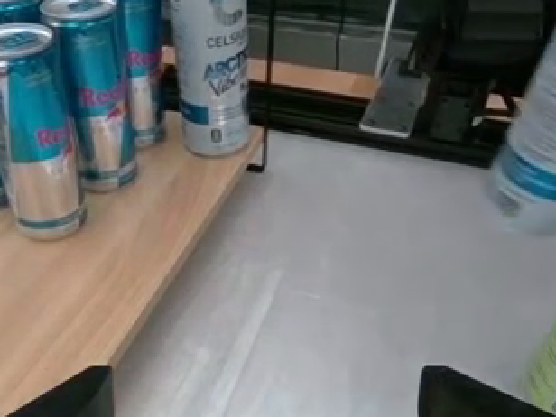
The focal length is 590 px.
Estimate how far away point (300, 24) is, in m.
3.524
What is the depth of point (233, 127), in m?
0.478
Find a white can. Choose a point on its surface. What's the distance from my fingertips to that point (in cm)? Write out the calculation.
Where the fingertips would meet: pixel (263, 389), depth ≈ 11.0 cm
White can: pixel (201, 26), depth ≈ 42.0 cm
Ahead = object depth - fingertip depth = 42.0 - 11.0 = 31.0 cm
Right of the fingertips ≈ -1.6 cm
Down from the fingertips ≈ -20.7 cm
Straight-line distance = √(ahead² + right² + down²) = √(31.0² + (-1.6)² + (-20.7)²) = 37.3 cm
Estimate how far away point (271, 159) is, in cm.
57.3
